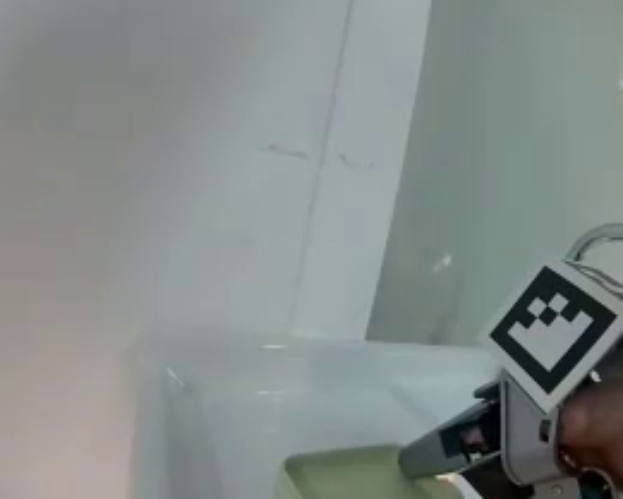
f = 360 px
Query: Estimate the depth separation of the spot at 377,339 relative to the spot at 168,121. (in centimetres)
Result: Measured from the camera, the spot at 377,339 sits behind the spot at 168,121 by 26.2 centimeters.
Query: Estimate the depth separation of the spot at 238,430 relative to the spot at 339,481. (in centimetres)
Result: Measured from the camera, the spot at 238,430 sits behind the spot at 339,481 by 5.9 centimeters.
Query: Estimate the depth separation of the spot at 482,447 relative to the spot at 585,466. (in centimetres)
Result: Measured from the camera, the spot at 482,447 sits behind the spot at 585,466 by 5.1 centimeters.
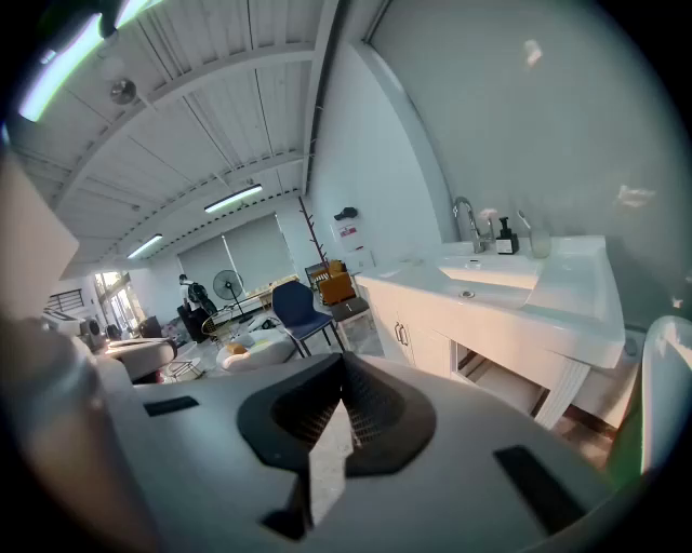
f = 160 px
Query: Estimate the depth separation of the spot at 242,212 relative to the spot at 318,147. (in centimetres)
Result: Measured from the camera, the spot at 242,212 sits behind the spot at 318,147 by 160.8 centimeters.
Query: Estimate the depth separation of the spot at 266,245 relative to the spot at 294,133. (in centimetres)
Result: Measured from the camera, the spot at 266,245 sits behind the spot at 294,133 by 210.0 centimeters.
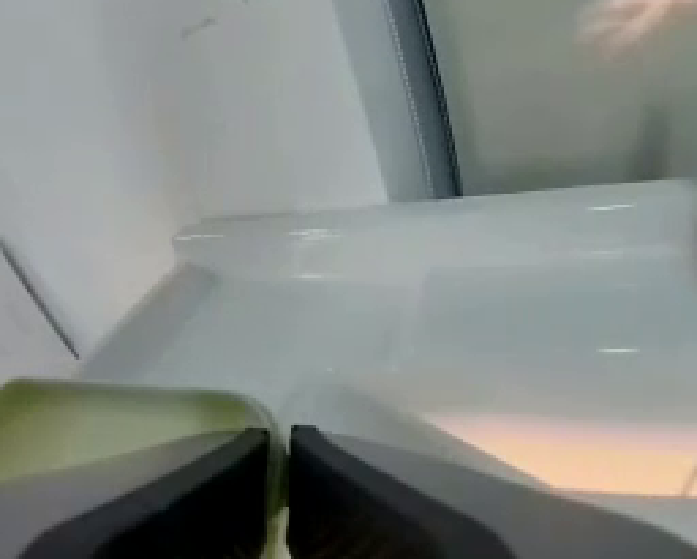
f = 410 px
Query: Estimate the depth separation of the spot at 181,246 relative to the spot at 608,344. (in centimetres)
Result: Measured from the camera, the spot at 181,246 sits behind the spot at 608,344 by 20.6 centimeters.
Query: Estimate the depth separation of the spot at 55,265 relative to the spot at 630,293. (in centimetres)
Result: Measured from the camera, the spot at 55,265 sits behind the spot at 630,293 by 50.2 centimeters.
